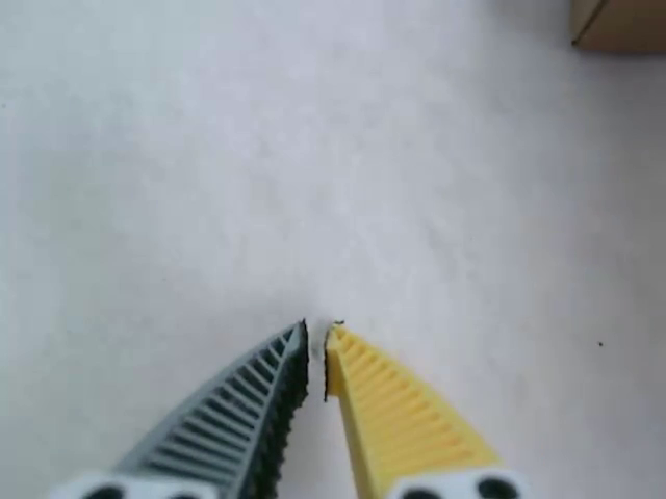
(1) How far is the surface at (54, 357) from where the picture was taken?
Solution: Roughly 175mm.
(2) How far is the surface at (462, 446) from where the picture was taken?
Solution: Roughly 86mm.
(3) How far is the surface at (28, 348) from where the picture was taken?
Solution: Roughly 178mm.
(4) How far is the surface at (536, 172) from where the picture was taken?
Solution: Roughly 159mm.
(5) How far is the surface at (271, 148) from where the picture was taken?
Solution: Roughly 179mm.
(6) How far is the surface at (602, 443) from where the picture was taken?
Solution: Roughly 137mm.
